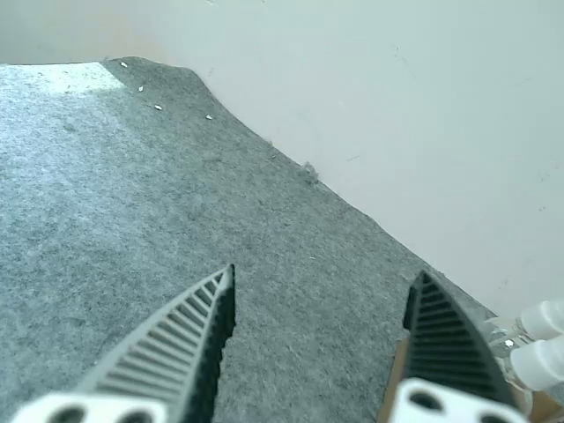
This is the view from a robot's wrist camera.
A string stretched from the point at [156, 196] to the point at [118, 124] would measure 9.5 cm.
The actual distance between the point at [181, 233] and the point at [227, 129] is close to 17.1 cm.
By my estimate, the point at [450, 91] is 38.4 cm from the camera.
Comparing the point at [118, 124] and the point at [227, 129], the more distant object is the point at [227, 129].
In this image, the depth of the point at [278, 369] is roughly 25.5 cm.
For the point at [416, 358] versus the point at [156, 196], the deeper object is the point at [156, 196].
The distance of the point at [450, 91] from the point at [278, 369] is about 30.2 cm.
The camera is separated from the point at [181, 233] by 30.3 cm.
